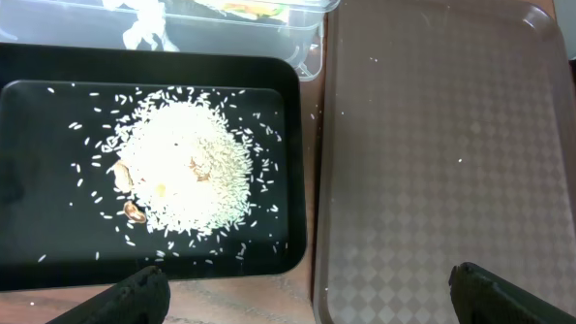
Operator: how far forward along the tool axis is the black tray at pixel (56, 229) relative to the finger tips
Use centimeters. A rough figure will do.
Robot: Roughly 14 cm
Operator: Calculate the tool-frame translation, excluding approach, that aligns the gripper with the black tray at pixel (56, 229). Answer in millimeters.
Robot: 205 mm left and 83 mm down
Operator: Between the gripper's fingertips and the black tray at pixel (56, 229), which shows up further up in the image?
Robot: The black tray at pixel (56, 229)
